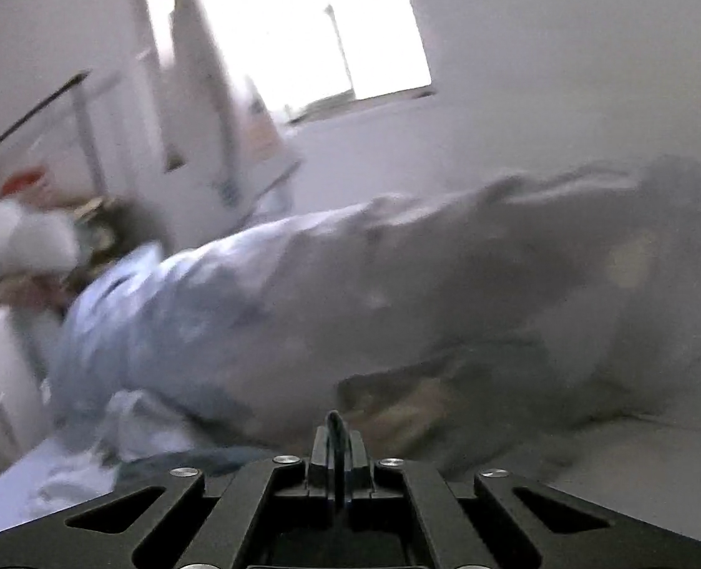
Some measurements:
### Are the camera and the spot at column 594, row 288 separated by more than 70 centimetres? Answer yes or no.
no

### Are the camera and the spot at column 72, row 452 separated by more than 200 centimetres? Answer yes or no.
no

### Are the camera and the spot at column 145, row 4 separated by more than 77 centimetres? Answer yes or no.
yes

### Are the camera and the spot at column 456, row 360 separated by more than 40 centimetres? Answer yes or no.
yes

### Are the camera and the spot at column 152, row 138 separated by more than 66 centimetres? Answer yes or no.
yes

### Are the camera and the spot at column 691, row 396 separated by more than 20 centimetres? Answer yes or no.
yes

